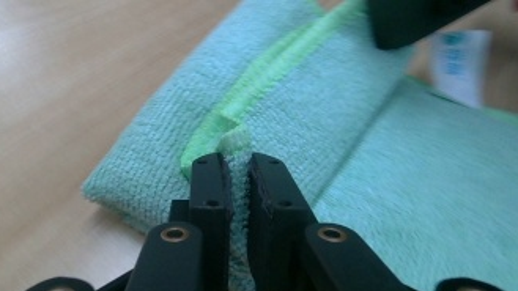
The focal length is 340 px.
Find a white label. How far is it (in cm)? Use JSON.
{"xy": [460, 63], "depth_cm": 17.6}
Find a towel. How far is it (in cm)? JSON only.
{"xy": [366, 181], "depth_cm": 12.3}
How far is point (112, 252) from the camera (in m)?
0.114
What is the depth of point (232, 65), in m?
0.120
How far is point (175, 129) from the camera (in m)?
0.106
